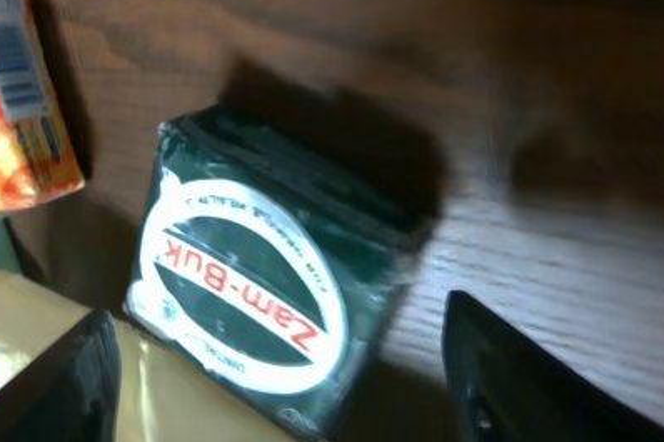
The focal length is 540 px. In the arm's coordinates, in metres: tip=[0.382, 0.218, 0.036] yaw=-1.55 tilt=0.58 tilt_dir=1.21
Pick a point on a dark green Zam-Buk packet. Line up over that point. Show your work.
Dark green Zam-Buk packet: at (277, 241)
Going straight down, the gripper lands at: (314, 306)
Offset right in the image ~ -0.009 m
Offset up in the image ~ 0.013 m
Image right, in the arm's axes = (cos(yaw), sin(yaw)) = (cos(-1.55), sin(-1.55)) = (0.021, -1.000)
Image up, in the arm's axes = (-sin(yaw), cos(yaw)) = (1.000, 0.021)
Move = offset right * image right + offset up * image up = -0.009 * (0.021, -1.000) + 0.013 * (1.000, 0.021) = (0.013, 0.009) m
Goal = tip + move = (0.382, 0.218) + (0.013, 0.009) = (0.395, 0.227) m
Length of the move = sqrt(0.013**2 + 0.009**2) = 0.016 m
Already lined up (within 0.02 m)? 0.016 < 0.02, so yes
